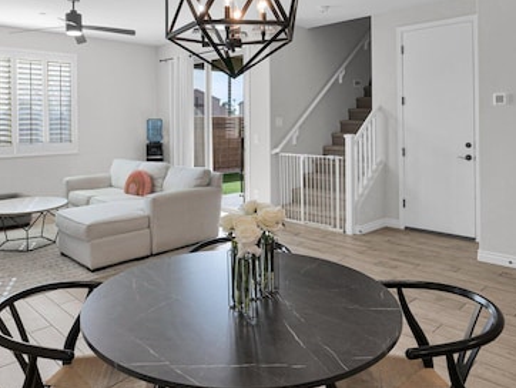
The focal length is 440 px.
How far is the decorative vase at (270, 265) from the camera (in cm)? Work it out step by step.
Opposite edges: (268, 232), (269, 296)
True size ≈ 23.3 cm
Size in the image = √((269 − 268)² + (296 − 232)²) = 64 px
Distance = focal length × true size ÷ size in the image = 440 × 23.3 ÷ 64 = 160.2 cm
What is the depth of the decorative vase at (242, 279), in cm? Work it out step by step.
Opposite edges: (233, 241), (251, 317)
True size ≈ 26.6 cm
Size in the image = √((251 − 233)² + (317 − 241)²) = 78 px
Distance = focal length × true size ÷ size in the image = 440 × 26.6 ÷ 78 = 150.1 cm
